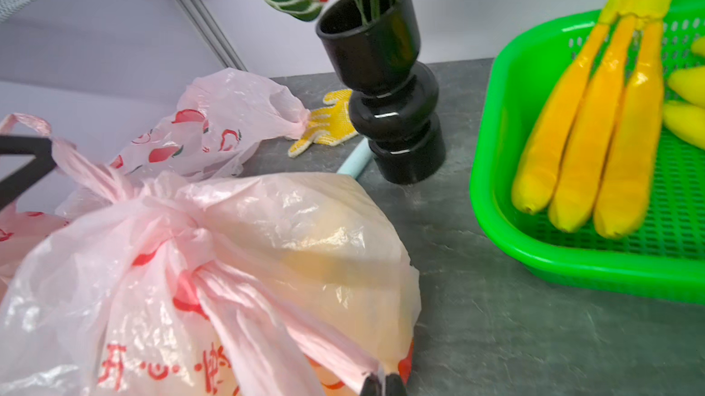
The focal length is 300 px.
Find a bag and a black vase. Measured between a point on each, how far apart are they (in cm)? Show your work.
Bag: pixel (170, 307), depth: about 12.0 cm
Black vase: pixel (372, 51), depth: about 26.3 cm
Offset across the image: about 18.6 cm
Depth offset = 26.3 - 12.0 = 14.3 cm
Distance = sqrt(offset across the image^2 + depth offset^2) = sqrt(18.6^2 + 14.3^2) = 23.5 cm
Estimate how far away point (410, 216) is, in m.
0.36
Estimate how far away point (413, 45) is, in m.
0.28
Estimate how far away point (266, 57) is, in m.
0.69
